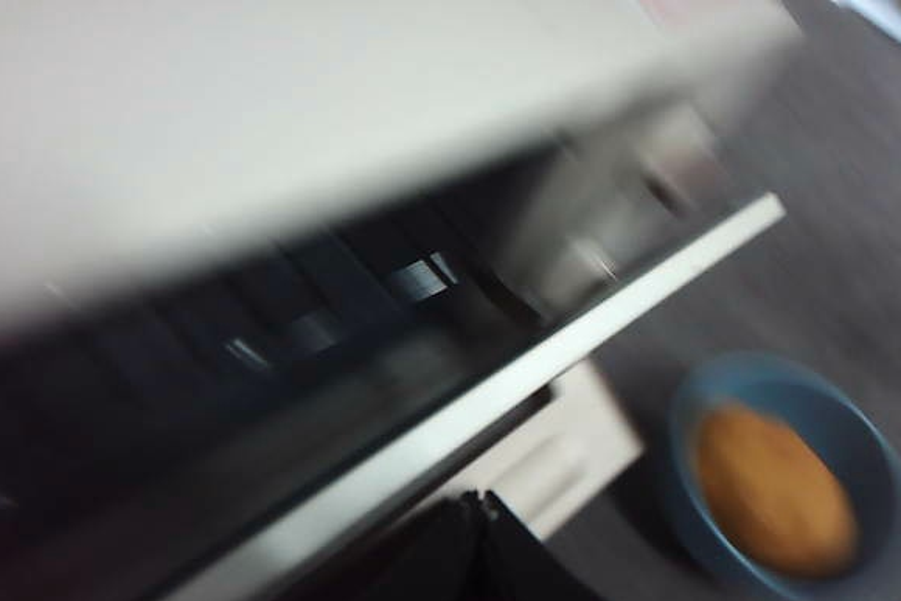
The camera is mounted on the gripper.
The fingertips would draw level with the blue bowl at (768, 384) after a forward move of 23 centimeters.
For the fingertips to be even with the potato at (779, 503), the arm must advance 17 centimeters.
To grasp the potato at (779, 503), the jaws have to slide right.
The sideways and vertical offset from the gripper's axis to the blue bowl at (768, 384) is 15 centimeters to the right and 6 centimeters down.
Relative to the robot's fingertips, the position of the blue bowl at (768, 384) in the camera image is higher.
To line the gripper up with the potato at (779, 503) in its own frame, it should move 13 centimeters to the right and 9 centimeters down.
